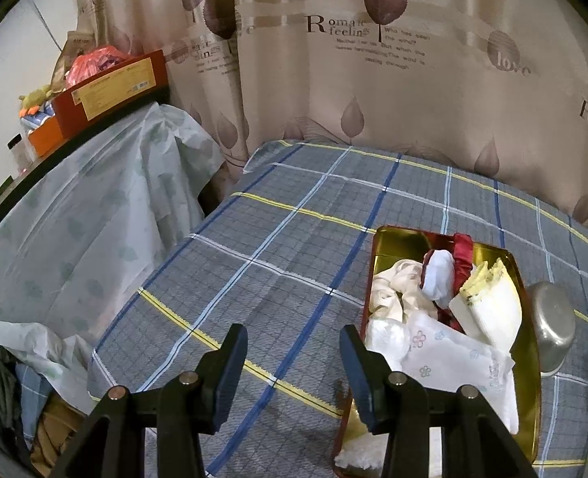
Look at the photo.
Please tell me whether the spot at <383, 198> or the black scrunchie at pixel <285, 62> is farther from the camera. not found
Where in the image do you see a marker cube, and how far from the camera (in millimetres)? not in this picture
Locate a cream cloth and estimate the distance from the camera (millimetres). <391, 291>, 205 mm
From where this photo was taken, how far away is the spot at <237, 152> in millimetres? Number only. 544
